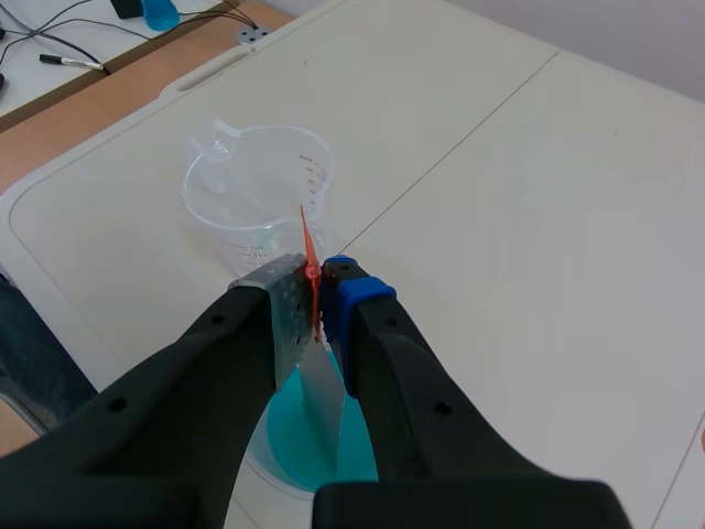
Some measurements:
Input: How much distance separates the camera from point 79,29?
Output: Depth: 89.2 cm.
Input: What's the camera's distance to point 520,319?
Output: Around 30.1 cm.
Input: Point 169,289 is how far from the camera?
Output: Roughly 32.0 cm.
Input: Going by depth from the camera, is point 344,74 the nearer one relative to point 466,266? Write 1 for yes and 0 for no.
Output: 0
Input: Compare the depth of point 572,432 and point 479,38; which is closer to the camera?
Output: Point 572,432 is closer to the camera.
